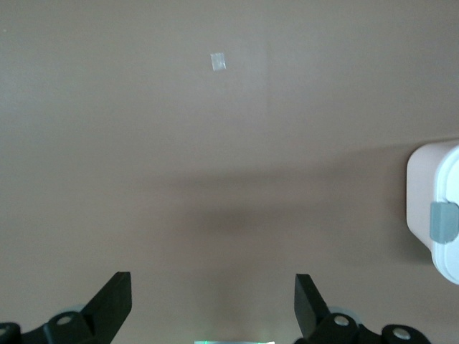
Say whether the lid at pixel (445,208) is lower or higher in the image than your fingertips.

In the image, the lid at pixel (445,208) appears higher than the fingertips.

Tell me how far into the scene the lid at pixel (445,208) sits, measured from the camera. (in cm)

Its depth is about 41.1 centimeters.

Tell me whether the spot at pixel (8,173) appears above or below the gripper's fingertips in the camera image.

In the camera image, the spot at pixel (8,173) is above the gripper's fingertips.

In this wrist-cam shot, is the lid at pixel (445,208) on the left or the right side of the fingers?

Right.

